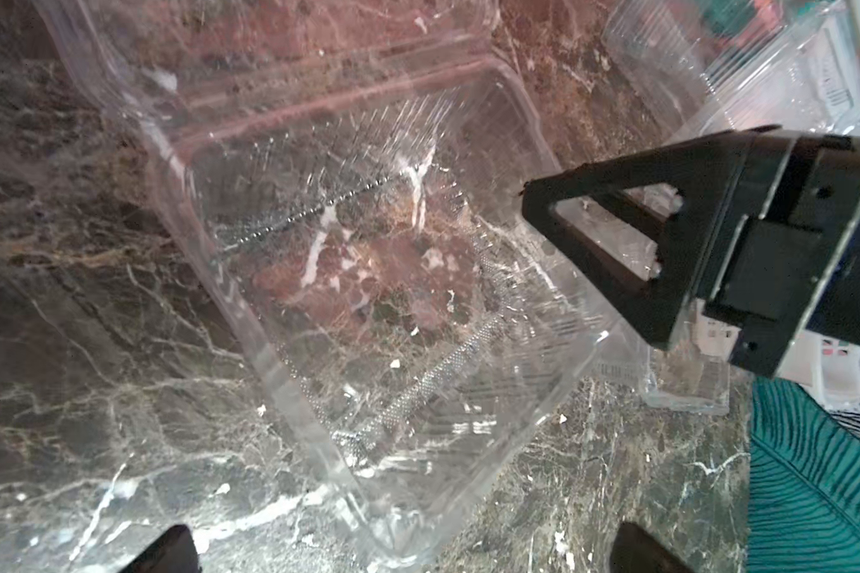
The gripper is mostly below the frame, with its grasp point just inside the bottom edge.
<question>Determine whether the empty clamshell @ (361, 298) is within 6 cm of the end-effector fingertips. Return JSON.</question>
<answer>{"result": false}</answer>
